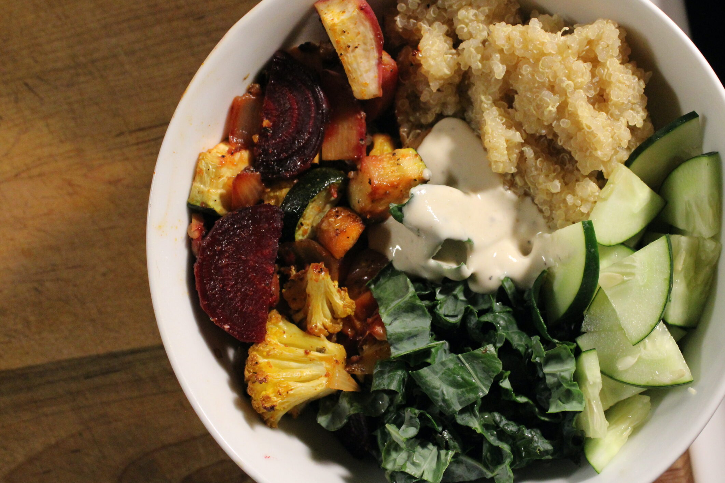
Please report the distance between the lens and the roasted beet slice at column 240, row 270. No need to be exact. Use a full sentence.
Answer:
Seen from the camera, the roasted beet slice at column 240, row 270 lies at a depth of 26 centimeters.
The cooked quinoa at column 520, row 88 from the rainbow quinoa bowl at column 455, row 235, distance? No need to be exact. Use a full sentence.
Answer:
The straight-line distance between the cooked quinoa at column 520, row 88 and the rainbow quinoa bowl at column 455, row 235 is 5 centimeters.
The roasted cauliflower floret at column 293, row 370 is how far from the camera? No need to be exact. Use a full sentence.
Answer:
Measured from the camera, the roasted cauliflower floret at column 293, row 370 is 26 centimeters away.
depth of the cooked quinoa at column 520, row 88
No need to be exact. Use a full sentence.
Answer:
From where the picture was taken, the cooked quinoa at column 520, row 88 is about 26 centimeters away.
